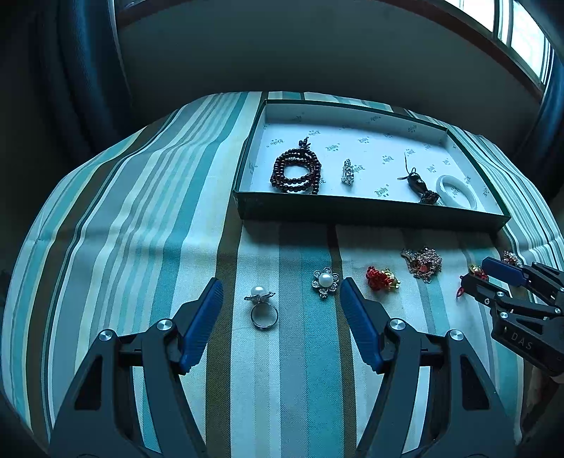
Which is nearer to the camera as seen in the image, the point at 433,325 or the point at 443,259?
the point at 433,325

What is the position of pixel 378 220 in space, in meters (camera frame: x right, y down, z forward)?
(0.085, -0.007, 0.177)

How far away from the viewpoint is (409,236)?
179mm

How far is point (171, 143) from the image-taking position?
0.297 metres

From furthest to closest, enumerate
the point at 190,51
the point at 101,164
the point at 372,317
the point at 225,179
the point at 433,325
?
1. the point at 190,51
2. the point at 101,164
3. the point at 225,179
4. the point at 433,325
5. the point at 372,317

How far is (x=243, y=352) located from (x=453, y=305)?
0.176 metres

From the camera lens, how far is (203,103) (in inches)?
16.38

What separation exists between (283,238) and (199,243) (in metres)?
0.071

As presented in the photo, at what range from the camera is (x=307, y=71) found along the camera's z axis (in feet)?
1.846

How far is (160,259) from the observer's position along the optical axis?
0.537 ft

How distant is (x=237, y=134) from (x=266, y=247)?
0.698 ft

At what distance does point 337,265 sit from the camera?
0.534 feet

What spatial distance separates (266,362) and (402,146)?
12.83 inches

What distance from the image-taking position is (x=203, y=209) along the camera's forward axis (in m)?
0.199

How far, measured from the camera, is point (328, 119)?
299mm

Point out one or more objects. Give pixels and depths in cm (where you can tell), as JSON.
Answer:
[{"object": "striped tablecloth", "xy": [141, 211], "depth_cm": 19.7}, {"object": "pearl ring", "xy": [263, 308]}, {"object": "pearl flower brooch", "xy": [325, 281], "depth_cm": 15.0}]

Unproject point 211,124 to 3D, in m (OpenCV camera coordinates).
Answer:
(-0.126, -0.185, 0.341)

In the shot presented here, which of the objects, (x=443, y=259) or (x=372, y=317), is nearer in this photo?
(x=372, y=317)
